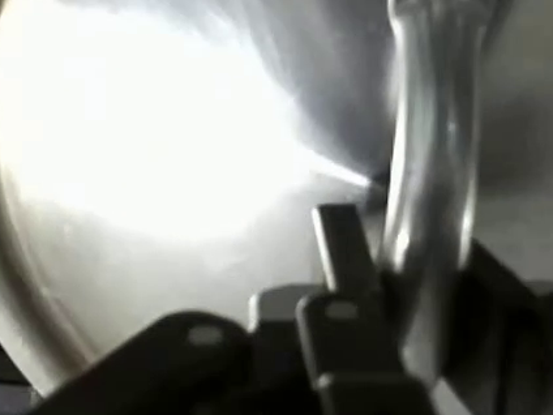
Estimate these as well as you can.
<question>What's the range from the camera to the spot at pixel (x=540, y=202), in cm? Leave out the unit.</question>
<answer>18.5</answer>
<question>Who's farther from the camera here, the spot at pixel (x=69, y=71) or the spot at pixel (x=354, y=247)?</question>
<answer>spot at pixel (x=69, y=71)</answer>
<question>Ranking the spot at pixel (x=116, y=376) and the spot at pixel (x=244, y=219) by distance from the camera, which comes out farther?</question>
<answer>spot at pixel (x=244, y=219)</answer>
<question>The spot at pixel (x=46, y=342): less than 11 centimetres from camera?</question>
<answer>No.</answer>
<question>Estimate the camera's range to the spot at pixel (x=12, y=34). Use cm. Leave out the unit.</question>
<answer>19.1</answer>
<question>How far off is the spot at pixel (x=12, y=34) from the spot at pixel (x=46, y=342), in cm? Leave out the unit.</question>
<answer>6.6</answer>
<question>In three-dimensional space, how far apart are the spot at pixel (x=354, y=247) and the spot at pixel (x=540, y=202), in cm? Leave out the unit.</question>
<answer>5.2</answer>
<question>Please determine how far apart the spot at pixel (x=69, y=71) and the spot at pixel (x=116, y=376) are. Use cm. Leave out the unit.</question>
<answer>9.5</answer>
